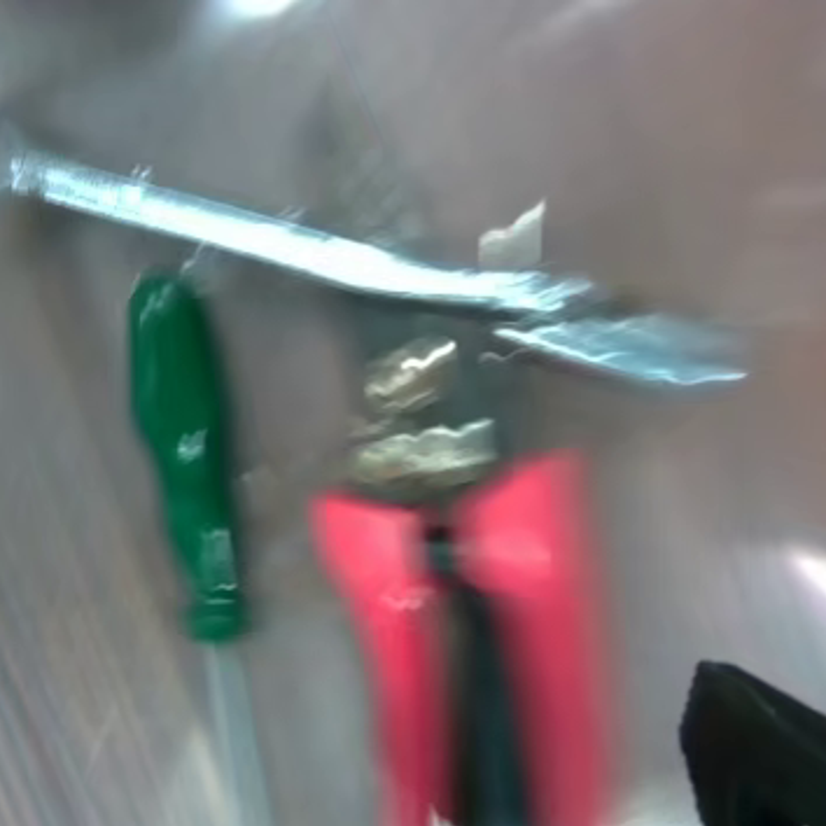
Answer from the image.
lateral correction for the green-handled screwdriver at column 178, row 395: Left.
wrist image vertical delta from the gripper axis to the green-handled screwdriver at column 178, row 395: 1.2 cm up.
end effector approach offset of the green-handled screwdriver at column 178, row 395: 6.8 cm.
